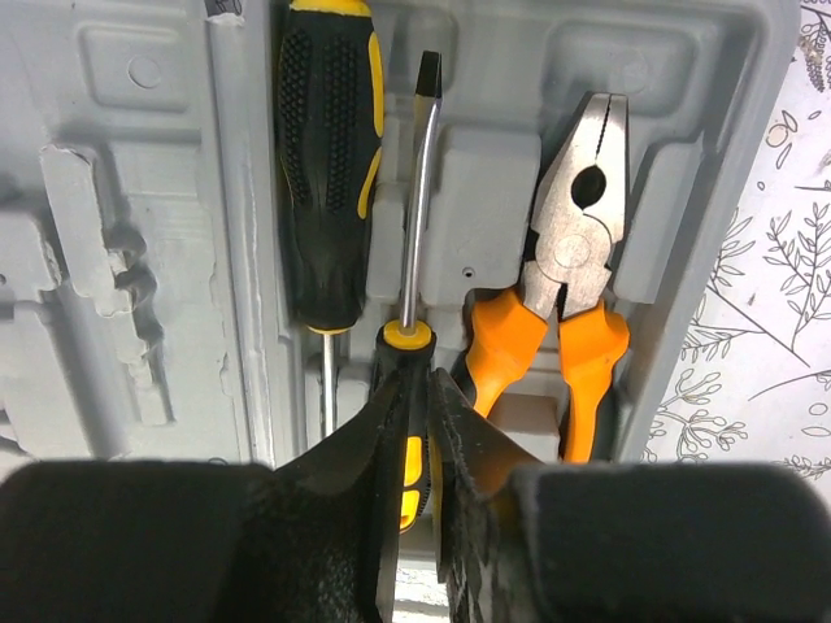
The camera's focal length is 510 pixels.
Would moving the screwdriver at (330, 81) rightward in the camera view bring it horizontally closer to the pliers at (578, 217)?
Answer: yes
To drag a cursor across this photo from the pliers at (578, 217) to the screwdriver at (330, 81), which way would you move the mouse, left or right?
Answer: left
